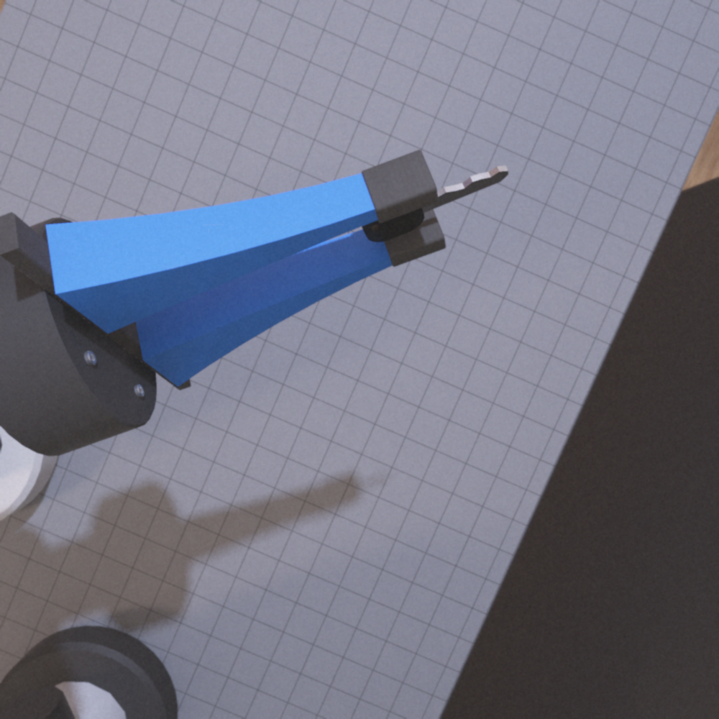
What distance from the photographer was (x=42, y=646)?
1.709 feet

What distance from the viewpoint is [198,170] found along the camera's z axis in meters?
0.53

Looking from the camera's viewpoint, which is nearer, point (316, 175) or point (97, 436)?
point (97, 436)

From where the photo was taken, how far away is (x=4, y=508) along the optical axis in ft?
1.66

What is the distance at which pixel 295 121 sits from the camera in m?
0.53

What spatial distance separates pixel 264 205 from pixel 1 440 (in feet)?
1.19

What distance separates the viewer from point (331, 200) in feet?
0.77

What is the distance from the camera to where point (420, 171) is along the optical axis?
233 millimetres

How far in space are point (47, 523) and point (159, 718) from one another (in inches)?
6.42

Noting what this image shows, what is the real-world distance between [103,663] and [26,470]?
0.15 metres

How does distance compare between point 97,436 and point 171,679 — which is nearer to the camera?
point 97,436

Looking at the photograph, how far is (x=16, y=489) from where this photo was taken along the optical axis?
50.6 centimetres

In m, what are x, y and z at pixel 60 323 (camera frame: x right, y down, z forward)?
(-0.093, -0.011, 0.224)

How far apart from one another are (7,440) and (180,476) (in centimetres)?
12.1

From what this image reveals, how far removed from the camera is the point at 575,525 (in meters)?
1.01

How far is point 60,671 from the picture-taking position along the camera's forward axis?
0.51m

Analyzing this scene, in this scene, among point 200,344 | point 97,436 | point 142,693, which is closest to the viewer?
point 97,436

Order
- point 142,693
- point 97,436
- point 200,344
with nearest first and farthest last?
point 97,436, point 200,344, point 142,693

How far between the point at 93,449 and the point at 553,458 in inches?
13.46

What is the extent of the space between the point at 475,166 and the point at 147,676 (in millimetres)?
436

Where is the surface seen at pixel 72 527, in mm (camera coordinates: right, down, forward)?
(-215, 126, 543)

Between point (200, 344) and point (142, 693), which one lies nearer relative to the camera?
point (200, 344)

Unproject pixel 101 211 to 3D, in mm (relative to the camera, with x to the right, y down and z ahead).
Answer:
(-188, -108, 529)
